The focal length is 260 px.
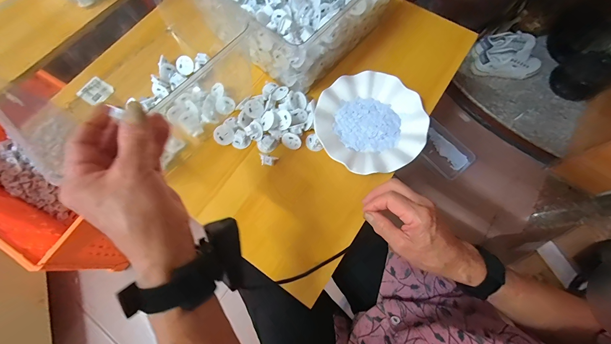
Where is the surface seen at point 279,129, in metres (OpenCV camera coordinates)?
(-0.043, -0.071, 0.438)

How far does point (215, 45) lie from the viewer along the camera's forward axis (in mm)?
495

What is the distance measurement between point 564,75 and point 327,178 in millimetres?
1118

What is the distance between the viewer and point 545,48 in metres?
1.04

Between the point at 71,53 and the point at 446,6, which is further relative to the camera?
the point at 446,6

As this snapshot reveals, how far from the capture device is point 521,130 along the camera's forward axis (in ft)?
3.07

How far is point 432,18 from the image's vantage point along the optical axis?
53.4 centimetres

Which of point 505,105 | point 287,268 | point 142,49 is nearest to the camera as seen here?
point 287,268

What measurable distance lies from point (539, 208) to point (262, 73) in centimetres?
101.6

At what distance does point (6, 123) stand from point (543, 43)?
154.9 cm

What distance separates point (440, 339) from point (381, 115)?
12.96 inches

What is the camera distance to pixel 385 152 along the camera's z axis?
0.43 metres

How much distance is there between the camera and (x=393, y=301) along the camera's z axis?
1.293 ft

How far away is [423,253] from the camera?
0.30 meters

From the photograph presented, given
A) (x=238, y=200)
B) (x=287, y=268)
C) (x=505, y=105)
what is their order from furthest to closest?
(x=505, y=105) → (x=238, y=200) → (x=287, y=268)

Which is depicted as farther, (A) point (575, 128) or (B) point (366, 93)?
(A) point (575, 128)

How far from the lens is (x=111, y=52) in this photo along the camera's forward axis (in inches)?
20.66

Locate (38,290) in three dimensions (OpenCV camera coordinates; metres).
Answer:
(-0.767, 0.342, 0.752)

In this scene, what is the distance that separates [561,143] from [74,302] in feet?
5.58

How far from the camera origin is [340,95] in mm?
464

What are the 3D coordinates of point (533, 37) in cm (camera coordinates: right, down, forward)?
(88.2, -51.9, 101.1)

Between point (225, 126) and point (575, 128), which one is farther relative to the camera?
point (575, 128)

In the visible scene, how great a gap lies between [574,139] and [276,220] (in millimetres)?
1135
